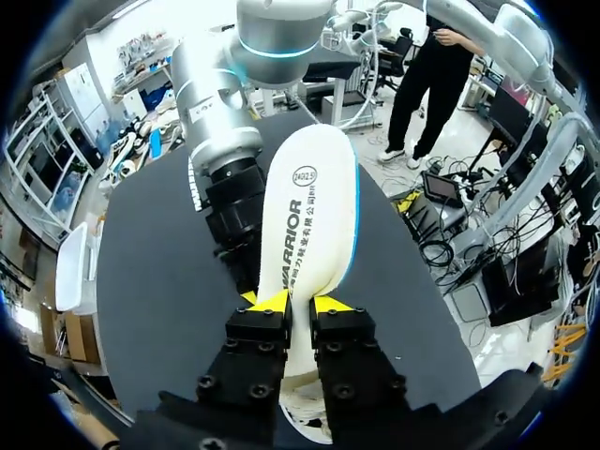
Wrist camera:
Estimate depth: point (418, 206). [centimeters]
About 96.6 cm
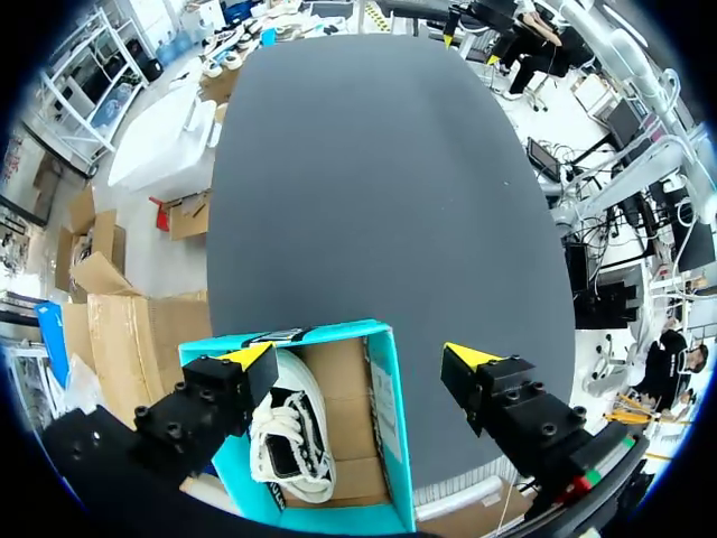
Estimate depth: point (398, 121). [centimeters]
About 41.1 cm
